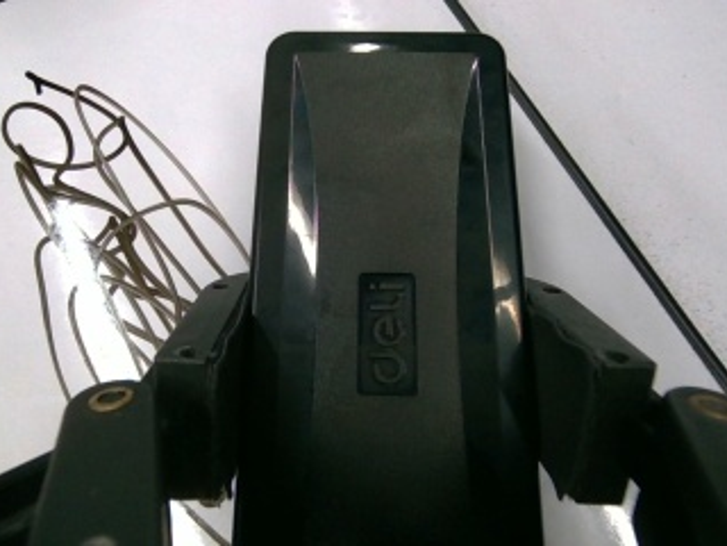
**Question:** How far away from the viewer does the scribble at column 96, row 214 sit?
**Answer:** approximately 0.120 m

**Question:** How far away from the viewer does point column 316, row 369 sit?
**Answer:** approximately 0.074 m

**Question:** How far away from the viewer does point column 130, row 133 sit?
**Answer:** approximately 0.127 m

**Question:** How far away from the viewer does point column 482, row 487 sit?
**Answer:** approximately 0.071 m

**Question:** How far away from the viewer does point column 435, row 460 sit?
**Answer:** approximately 0.071 m

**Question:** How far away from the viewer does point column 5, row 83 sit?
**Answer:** approximately 0.130 m

